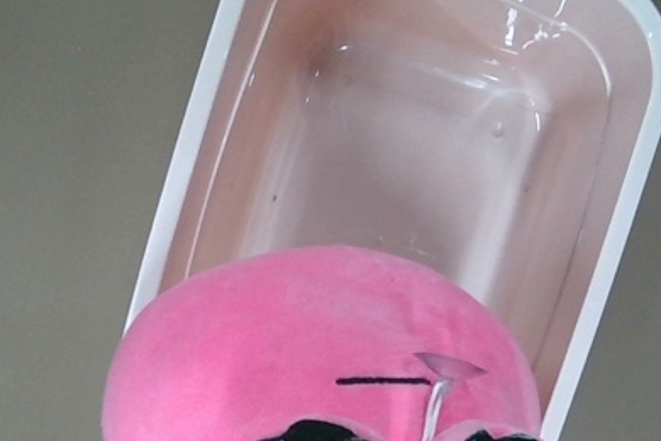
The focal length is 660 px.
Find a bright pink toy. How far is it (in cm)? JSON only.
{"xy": [329, 379], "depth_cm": 20.0}
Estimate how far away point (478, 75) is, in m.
0.464
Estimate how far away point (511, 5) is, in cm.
38.3
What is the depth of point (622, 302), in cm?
48.4
